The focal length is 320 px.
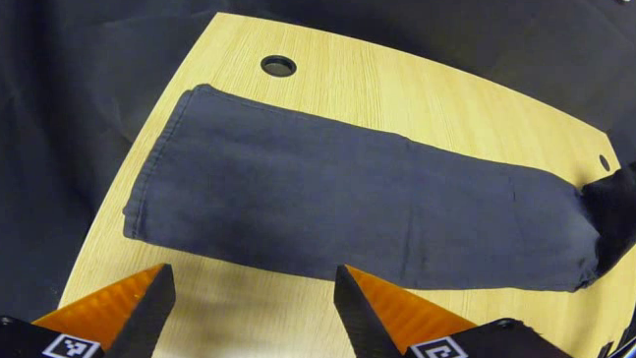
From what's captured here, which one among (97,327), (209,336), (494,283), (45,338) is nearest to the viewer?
(45,338)

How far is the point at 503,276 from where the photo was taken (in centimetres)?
26.5

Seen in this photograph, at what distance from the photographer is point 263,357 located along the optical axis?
18.6cm

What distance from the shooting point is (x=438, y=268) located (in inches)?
9.97

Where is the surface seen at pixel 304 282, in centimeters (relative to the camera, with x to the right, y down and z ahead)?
(-0.7, 8.6, 22.0)

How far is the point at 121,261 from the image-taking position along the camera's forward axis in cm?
19.1

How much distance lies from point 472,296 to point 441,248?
0.214 feet

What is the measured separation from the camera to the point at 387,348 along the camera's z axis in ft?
0.278

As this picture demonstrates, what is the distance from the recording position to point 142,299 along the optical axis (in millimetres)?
96

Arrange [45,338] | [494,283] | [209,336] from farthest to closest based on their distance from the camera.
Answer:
[494,283], [209,336], [45,338]

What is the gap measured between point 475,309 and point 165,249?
0.274 meters

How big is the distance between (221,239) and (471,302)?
0.232 m

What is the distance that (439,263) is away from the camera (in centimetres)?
25.6

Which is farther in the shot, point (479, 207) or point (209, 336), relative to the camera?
point (479, 207)

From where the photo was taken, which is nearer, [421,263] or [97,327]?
[97,327]

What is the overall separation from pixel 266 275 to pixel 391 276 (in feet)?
0.324

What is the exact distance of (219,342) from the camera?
0.184 metres

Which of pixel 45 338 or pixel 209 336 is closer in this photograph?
pixel 45 338

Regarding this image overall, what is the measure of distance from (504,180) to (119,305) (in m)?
0.379

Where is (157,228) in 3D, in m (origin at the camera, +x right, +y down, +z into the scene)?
(-0.115, 0.045, 0.207)

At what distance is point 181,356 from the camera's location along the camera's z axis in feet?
0.559

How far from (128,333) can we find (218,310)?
0.129m

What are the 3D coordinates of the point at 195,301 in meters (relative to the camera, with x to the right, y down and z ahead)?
(-0.080, 0.100, 0.193)
